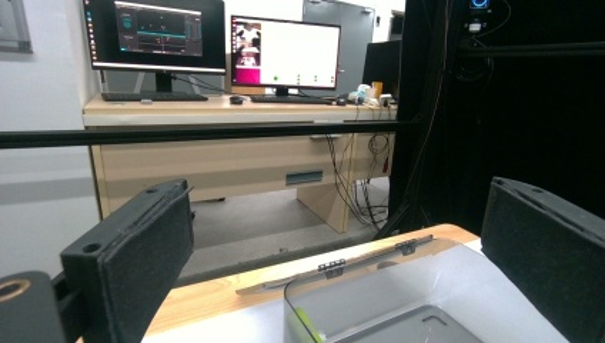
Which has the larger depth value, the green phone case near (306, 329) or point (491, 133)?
point (491, 133)

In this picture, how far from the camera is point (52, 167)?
1.08 meters

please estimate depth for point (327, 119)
1.48 meters

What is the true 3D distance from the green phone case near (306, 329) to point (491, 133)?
1.43 meters

